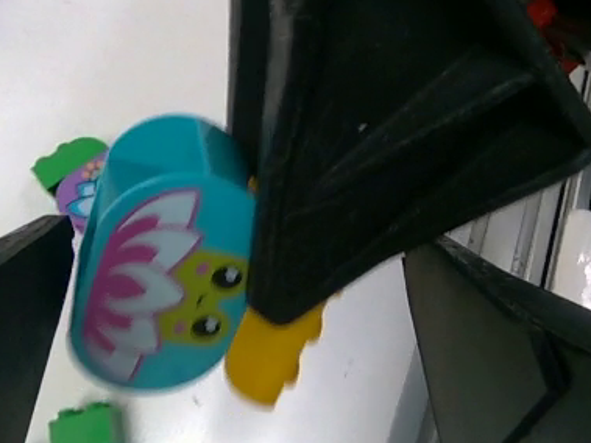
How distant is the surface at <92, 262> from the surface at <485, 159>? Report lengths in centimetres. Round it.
The distance is about 8 cm.

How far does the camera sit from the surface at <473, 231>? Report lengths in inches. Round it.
Somewhere near 16 in.

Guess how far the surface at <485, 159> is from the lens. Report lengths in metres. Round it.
Somewhere near 0.12 m.

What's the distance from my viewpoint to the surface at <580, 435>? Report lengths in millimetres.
It's about 72 mm away.

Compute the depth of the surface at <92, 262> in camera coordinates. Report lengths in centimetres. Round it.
That's 13 cm.

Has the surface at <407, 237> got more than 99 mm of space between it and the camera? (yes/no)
yes

